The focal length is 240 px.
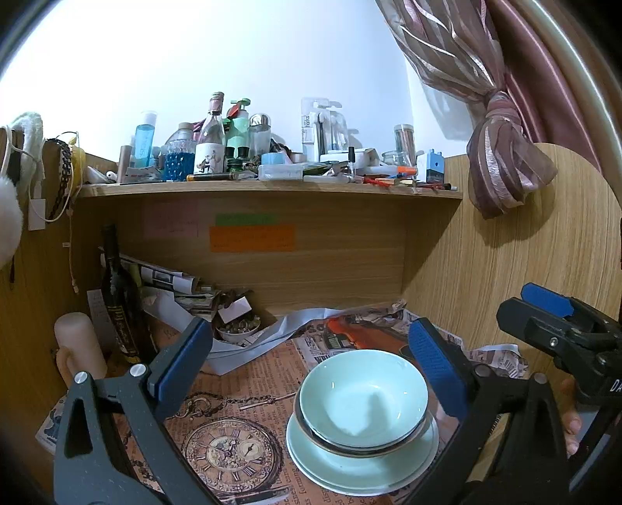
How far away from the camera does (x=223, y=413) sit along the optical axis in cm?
28.0

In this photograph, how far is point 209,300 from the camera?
438 mm

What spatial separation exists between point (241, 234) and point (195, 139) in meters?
0.25

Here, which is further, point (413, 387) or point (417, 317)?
point (417, 317)

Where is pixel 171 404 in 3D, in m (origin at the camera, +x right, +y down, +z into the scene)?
(-0.048, 0.054, 0.059)

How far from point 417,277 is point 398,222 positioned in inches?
6.28

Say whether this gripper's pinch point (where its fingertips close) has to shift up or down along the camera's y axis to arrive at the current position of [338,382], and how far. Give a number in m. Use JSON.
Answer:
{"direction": "down", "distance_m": 0.136}

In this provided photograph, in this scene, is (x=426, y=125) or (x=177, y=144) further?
(x=426, y=125)

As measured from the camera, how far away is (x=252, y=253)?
556mm

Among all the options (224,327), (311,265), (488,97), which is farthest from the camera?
(311,265)

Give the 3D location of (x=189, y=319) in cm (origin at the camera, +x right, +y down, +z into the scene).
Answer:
(-23.6, 13.3, 40.8)

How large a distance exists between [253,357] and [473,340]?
0.45 metres

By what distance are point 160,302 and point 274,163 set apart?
32.6cm

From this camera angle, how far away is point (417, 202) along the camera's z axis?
1.889 feet

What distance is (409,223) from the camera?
24.31 inches

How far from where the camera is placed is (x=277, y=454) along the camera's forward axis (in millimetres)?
213

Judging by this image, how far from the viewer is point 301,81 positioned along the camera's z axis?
20.46 inches

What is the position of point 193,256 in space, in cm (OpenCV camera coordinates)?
(-28.1, 1.5, 52.2)

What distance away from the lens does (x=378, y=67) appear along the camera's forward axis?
55.5cm

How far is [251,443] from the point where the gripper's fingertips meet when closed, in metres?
0.25

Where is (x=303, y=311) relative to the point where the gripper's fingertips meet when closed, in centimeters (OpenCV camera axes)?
(-2.0, 12.1, 47.1)

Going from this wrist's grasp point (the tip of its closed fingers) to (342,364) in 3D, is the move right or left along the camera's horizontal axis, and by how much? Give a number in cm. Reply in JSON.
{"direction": "right", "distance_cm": 4.1}

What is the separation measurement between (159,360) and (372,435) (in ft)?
0.82

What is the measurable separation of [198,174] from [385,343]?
0.51 m

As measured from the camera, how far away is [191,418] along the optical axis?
10.05 inches

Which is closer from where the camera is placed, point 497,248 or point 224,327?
point 497,248

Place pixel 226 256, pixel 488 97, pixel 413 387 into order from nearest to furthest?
pixel 413 387 < pixel 488 97 < pixel 226 256
